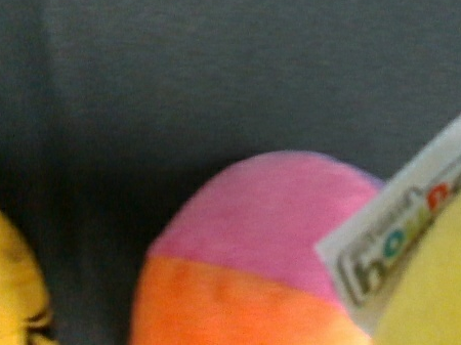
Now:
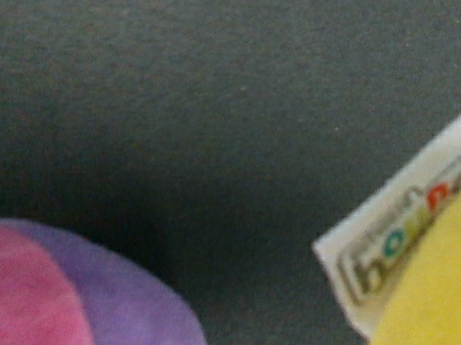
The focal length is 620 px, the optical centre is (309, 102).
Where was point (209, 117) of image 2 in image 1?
[414, 86]
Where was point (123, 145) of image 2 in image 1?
[345, 106]
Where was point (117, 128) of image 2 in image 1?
[341, 92]
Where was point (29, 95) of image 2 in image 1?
[272, 64]
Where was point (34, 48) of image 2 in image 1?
[278, 26]
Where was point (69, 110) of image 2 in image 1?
[303, 76]
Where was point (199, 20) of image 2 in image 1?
[409, 8]
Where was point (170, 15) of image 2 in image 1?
[386, 3]
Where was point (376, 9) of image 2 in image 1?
out of view
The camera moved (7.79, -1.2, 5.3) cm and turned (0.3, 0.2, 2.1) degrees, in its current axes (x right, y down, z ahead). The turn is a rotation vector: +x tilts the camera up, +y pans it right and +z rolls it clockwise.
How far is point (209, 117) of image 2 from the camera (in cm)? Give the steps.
In image 1: (414, 86)
Lens distortion: small
Corrected for the turn = (414, 86) rotated by (-0.3, -0.2, -2.1) degrees = (411, 85)
Parallax in x = 411 - 209 = 202 px
Pixels from centre = 411 - 309 = 102 px
Depth = (focal length * move right - pixels from centre * move ahead) / parallax = (620 * 7.79 - 102 * 5.3) / 202 = (4829.8 - 540.6) / 202 = 4289.2 / 202 = 21.2 cm
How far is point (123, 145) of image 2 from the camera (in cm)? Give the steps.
In image 1: (345, 106)
Lens distortion: small
Corrected for the turn = (345, 106) rotated by (-0.3, -0.2, -2.1) degrees = (343, 108)
Parallax in x = 343 - 123 = 220 px
Pixels from centre = 343 - 309 = 34 px
Depth = (focal length * move right - pixels from centre * move ahead) / parallax = (620 * 7.79 - 34 * 5.3) / 220 = (4829.8 - 180.2) / 220 = 4649.6 / 220 = 21.1 cm
